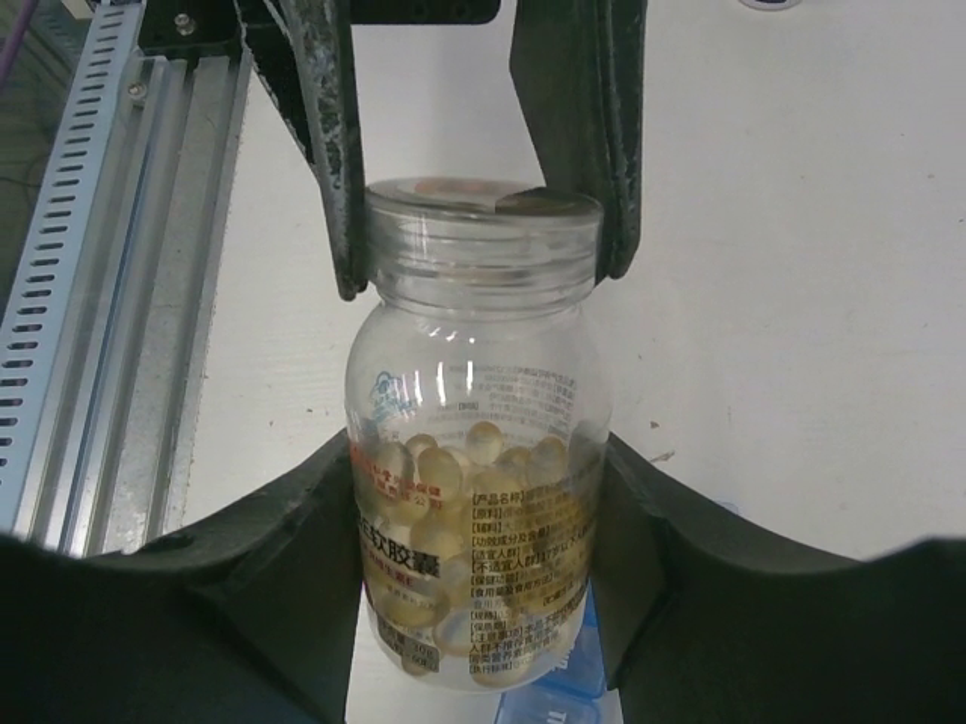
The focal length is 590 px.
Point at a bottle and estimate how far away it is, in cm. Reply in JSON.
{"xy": [477, 400], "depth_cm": 9.6}
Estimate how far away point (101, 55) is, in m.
0.401
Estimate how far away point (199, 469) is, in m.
0.292
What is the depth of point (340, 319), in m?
0.314
